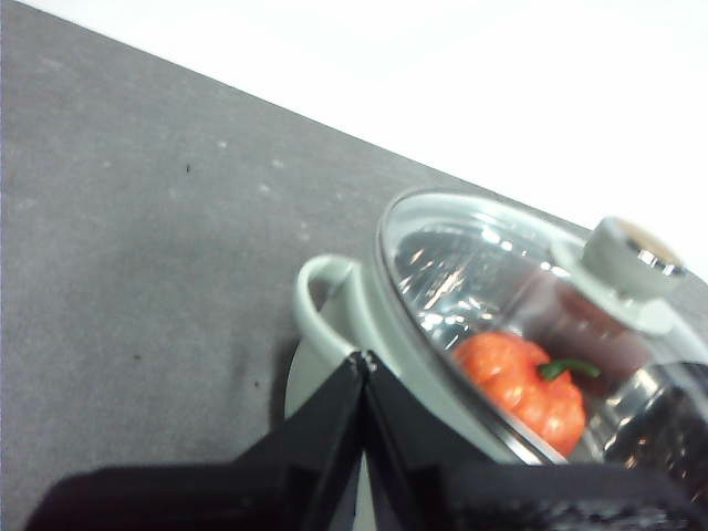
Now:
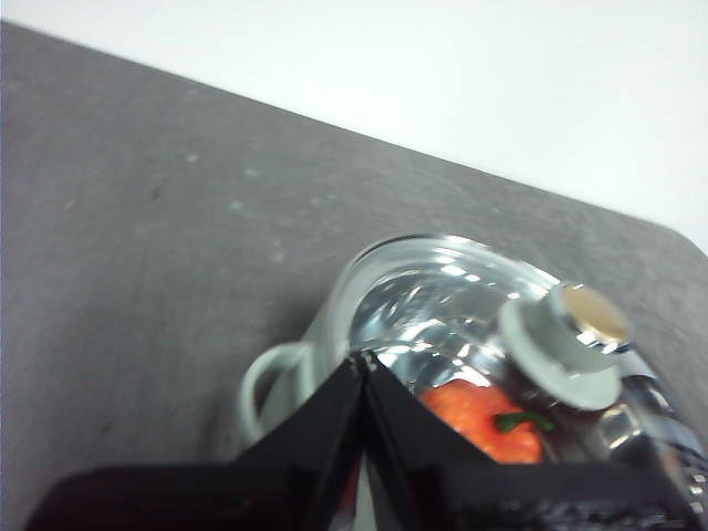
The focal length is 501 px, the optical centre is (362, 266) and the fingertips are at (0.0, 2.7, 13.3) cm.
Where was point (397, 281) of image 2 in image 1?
[427, 248]
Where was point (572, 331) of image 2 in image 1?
[632, 250]
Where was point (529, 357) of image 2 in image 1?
[587, 284]
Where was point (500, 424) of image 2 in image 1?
[544, 370]
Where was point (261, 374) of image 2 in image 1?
[314, 278]
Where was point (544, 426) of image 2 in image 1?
[590, 371]
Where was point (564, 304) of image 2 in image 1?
[620, 229]
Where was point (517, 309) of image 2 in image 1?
[567, 248]
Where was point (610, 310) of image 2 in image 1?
[661, 241]
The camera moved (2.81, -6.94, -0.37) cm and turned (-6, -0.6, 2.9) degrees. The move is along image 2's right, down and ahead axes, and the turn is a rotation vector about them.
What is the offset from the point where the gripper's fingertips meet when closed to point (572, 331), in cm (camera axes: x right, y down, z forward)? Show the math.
Same point in image 1: (632, 250)
Lens distortion: small
With the camera's turn undone = (632, 250) rotated by (6, 0.6, -2.9) degrees = (639, 183)
Shift in y = 183 − 331 = -148 px
Pixels from centre = 183 − 266 = -83 px
Depth = (focal length × move down − pixels from centre × move ahead) / shift = (501 × (-6.94) − (-83) × (-0.37)) / (-148) = (-3476.94 − 30.71) / (-148) = -3507.65 / (-148) = 23.7 cm
Right of the camera = (x − centre x) × depth / focal length = (572 − 362) × 23.7 / 501 = 9.9 cm
Down from the camera = (y − centre y) × depth / focal length = (331 − 266) × 23.7 / 501 = 3.1 cm
From the fingertips = (right, down, depth) − fingertips = (9.9, 3.1, 23.7) − (0.0, 2.7, 13.3) = (9.9, 0.4, 10.4) cm
Is that point where the fingertips would close? no
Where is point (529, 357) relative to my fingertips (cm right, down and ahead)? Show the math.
Same point in image 1: (587, 284)
Lens distortion: small
With the camera's turn undone = (587, 284) rotated by (6, 0.6, -2.9) degrees = (593, 220)
Shift in y = 220 − 357 = -137 px
Pixels from centre = 220 − 266 = -46 px
Depth = (focal length × move down − pixels from centre × move ahead) / shift = (501 × (-6.94) − (-46) × (-0.37)) / (-137) = (-3476.94 − 17.02) / (-137) = -3493.96 / (-137) = 25.5 cm
Right of the camera = (x − centre x) × depth / focal length = (529 − 362) × 25.5 / 501 = 8.5 cm
Down from the camera = (y − centre y) × depth / focal length = (357 − 266) × 25.5 / 501 = 4.6 cm
From the fingertips = (right, down, depth) − fingertips = (8.5, 4.6, 25.5) − (0.0, 2.7, 13.3) = (8.5, 1.9, 12.2) cm
Is that point where the fingertips would close? no
